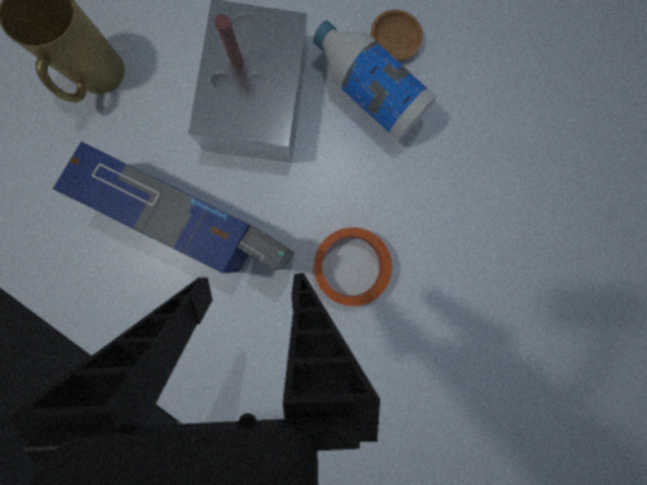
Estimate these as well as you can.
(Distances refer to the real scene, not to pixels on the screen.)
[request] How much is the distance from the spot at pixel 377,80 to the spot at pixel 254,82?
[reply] approximately 5.7 inches
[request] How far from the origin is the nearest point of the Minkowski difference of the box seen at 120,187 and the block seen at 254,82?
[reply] approximately 2.5 inches
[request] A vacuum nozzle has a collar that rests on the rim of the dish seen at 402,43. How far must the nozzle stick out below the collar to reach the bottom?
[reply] approximately 0.4 inches
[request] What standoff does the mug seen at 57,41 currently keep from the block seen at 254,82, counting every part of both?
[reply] approximately 4.7 inches
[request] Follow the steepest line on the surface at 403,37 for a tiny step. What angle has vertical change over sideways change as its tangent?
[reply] approximately 1°
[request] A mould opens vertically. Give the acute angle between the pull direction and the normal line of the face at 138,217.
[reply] approximately 0°
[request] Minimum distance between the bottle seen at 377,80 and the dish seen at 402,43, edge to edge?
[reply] approximately 0.8 inches
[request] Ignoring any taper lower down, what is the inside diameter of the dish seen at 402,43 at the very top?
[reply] approximately 2.5 inches
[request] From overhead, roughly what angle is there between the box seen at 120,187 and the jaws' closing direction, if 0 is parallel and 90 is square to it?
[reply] approximately 29°
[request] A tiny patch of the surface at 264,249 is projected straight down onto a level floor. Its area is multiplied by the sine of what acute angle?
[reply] approximately 90°
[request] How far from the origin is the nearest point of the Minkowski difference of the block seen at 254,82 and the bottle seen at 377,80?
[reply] approximately 0.4 inches
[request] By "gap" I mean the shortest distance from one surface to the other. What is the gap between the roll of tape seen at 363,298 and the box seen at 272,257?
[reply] approximately 1.0 inches
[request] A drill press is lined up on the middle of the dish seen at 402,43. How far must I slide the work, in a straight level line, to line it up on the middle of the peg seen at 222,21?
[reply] approximately 8.6 inches
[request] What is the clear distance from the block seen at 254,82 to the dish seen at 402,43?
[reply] approximately 3.4 inches
